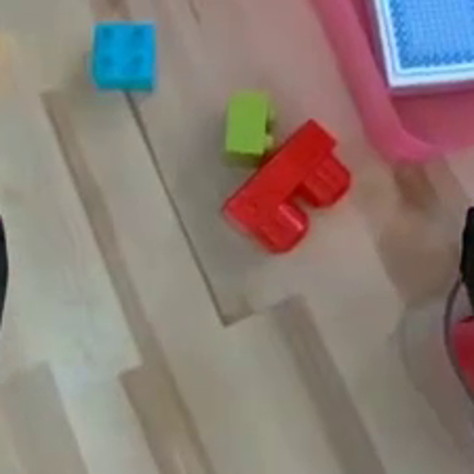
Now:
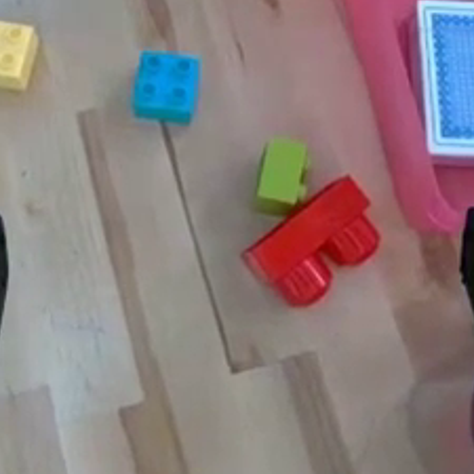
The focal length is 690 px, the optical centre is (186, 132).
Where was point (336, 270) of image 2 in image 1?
[311, 212]
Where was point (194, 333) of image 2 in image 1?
[183, 293]
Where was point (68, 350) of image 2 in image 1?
[62, 326]
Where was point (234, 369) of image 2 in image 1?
[226, 321]
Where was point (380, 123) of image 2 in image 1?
[339, 62]
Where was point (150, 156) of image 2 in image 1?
[118, 127]
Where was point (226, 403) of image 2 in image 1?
[222, 355]
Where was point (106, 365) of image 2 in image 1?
[101, 335]
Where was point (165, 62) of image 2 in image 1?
[119, 32]
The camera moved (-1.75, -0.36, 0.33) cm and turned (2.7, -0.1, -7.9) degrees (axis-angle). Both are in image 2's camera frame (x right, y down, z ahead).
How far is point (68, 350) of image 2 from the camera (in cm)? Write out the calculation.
In image 1: (62, 326)
Lens distortion: small
Corrected for the turn = (62, 326) rotated by (-2.7, 0.1, 7.9) degrees = (33, 342)
Parallax in x = 33 − 68 = -35 px
Pixels from centre = 33 − 186 = -153 px
Depth = (focal length × move right − pixels from centre × move ahead) / parallax = (690 × (-1.75) − (-153) × 0.33) / (-35) = (-1207.5 − (-50.49)) / (-35) = -1157.01 / (-35) = 33.1 cm
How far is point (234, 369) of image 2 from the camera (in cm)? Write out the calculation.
In image 1: (226, 321)
Lens distortion: small
Corrected for the turn = (226, 321) rotated by (-2.7, 0.1, 7.9) degrees = (199, 360)
Parallax in x = 199 − 234 = -35 px
Pixels from centre = 199 − 186 = 13 px
Depth = (focal length × move right − pixels from centre × move ahead) / parallax = (690 × (-1.75) − 13 × 0.33) / (-35) = (-1207.5 − 4.29) / (-35) = -1211.79 / (-35) = 34.6 cm
